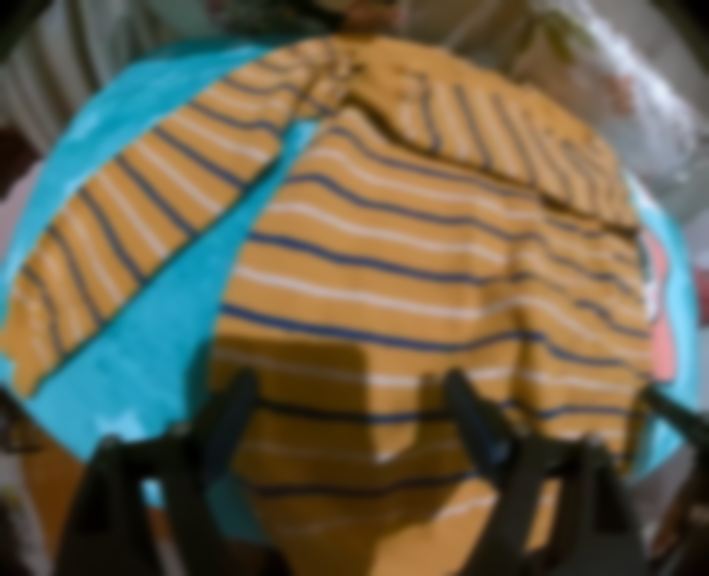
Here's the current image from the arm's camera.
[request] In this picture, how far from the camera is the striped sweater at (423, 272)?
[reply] 5.9 in, roughly.
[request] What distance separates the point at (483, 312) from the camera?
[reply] It's 5.7 in away.
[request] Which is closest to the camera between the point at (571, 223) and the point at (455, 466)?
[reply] I'd say the point at (455, 466).
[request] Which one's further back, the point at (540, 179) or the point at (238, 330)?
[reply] It would be the point at (540, 179).
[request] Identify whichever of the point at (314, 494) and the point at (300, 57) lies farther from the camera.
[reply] Looks like the point at (300, 57).
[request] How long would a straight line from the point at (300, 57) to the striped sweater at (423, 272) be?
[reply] Approximately 9.2 in.
